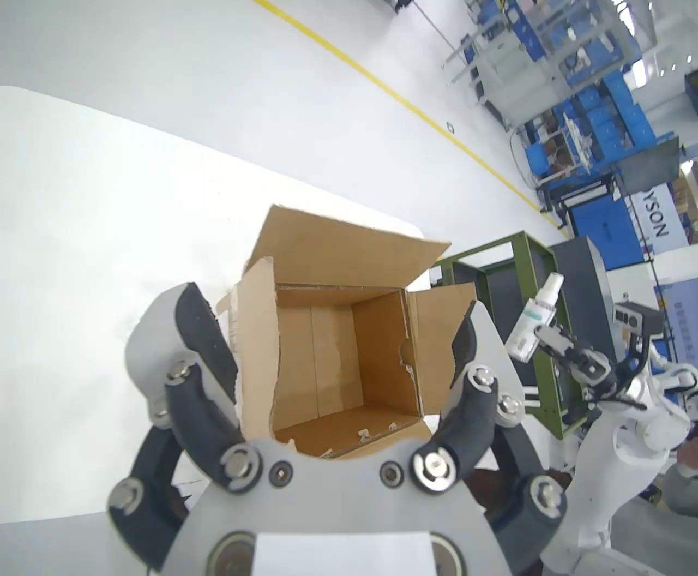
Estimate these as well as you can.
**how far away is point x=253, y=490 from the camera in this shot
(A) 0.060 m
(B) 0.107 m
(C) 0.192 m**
A

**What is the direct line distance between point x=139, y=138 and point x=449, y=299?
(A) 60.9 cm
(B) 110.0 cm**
A

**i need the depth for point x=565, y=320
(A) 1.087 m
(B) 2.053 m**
A

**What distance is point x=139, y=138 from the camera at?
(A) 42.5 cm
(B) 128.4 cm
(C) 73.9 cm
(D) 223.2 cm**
A

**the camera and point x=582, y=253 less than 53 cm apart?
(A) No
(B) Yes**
A

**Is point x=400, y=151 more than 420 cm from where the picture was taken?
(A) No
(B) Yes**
A

